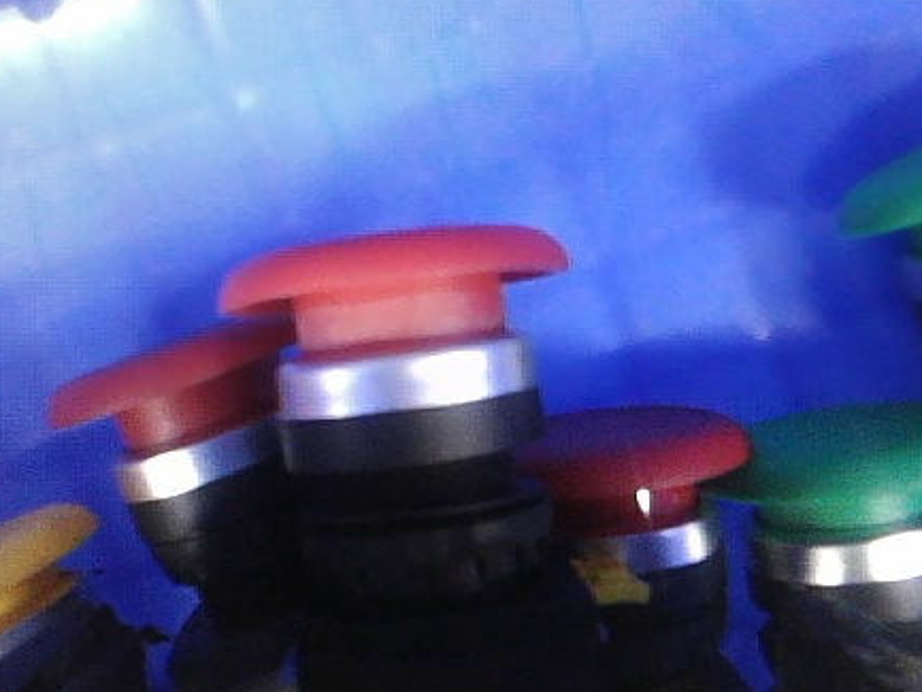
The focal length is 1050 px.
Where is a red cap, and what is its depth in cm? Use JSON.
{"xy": [416, 284], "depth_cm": 10.4}
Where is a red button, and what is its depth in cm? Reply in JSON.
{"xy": [179, 394], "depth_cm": 12.5}
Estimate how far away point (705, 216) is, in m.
0.15
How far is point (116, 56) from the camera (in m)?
0.15
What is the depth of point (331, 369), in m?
0.10
